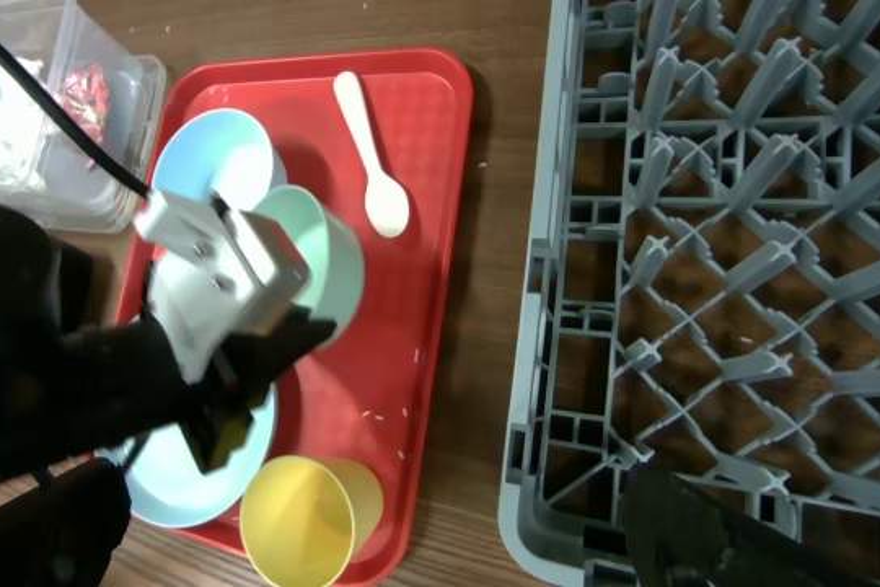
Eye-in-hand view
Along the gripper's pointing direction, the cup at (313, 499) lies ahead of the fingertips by 202 mm.
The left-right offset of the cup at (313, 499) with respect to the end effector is 41 mm to the left.
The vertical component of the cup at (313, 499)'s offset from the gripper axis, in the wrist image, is 213 mm down.
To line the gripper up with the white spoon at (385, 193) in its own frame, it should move 9 mm to the right and 31 mm down.
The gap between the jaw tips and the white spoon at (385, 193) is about 338 mm.
